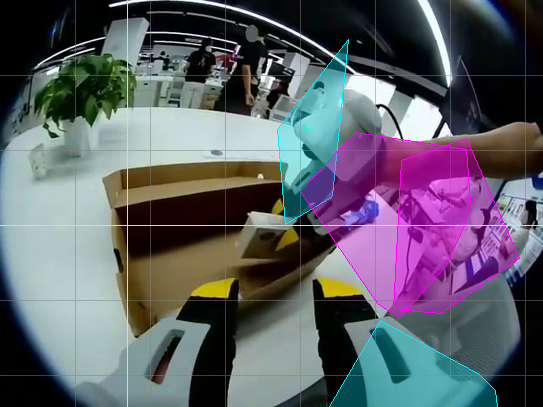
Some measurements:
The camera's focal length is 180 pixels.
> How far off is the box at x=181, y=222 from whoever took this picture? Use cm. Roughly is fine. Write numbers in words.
Twenty-four centimetres
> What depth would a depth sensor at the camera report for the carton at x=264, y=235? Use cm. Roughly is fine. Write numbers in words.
Twenty-one centimetres
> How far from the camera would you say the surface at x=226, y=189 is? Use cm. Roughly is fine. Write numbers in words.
Twenty-six centimetres
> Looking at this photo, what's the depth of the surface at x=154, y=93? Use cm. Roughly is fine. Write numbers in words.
Two hundred centimetres
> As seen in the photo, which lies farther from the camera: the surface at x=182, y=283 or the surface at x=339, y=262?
The surface at x=339, y=262
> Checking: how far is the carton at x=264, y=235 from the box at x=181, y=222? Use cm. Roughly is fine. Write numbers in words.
Thirteen centimetres
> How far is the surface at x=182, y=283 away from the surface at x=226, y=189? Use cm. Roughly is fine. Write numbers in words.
Fifteen centimetres
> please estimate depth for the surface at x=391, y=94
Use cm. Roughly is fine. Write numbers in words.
Three hundred fifty centimetres
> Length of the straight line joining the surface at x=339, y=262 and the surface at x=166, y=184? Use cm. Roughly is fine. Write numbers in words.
Thirty-nine centimetres
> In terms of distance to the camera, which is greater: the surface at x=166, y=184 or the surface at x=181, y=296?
The surface at x=166, y=184
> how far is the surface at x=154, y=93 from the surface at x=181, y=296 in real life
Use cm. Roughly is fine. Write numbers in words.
Three hundred thirteen centimetres
